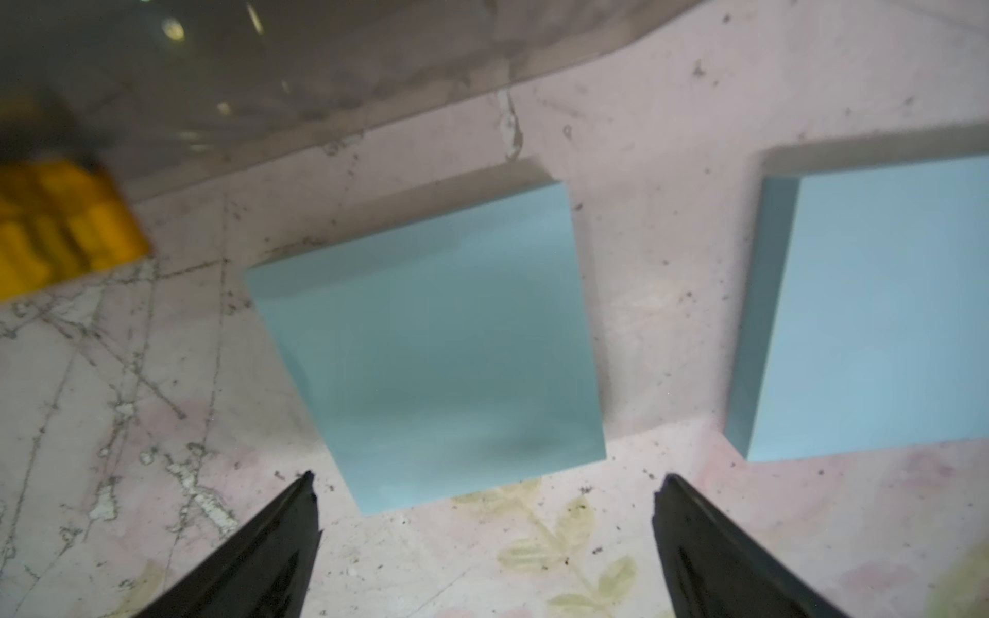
In the tool frame, the up-or-down offset from the tool line to the light blue sticky note at column 413, row 370 is 0.03 m up.
Along the tool axis, the light blue sticky note at column 413, row 370 sits beyond the tool tip by 0.01 m.
The light blue sticky note at column 413, row 370 lies to the gripper's left.
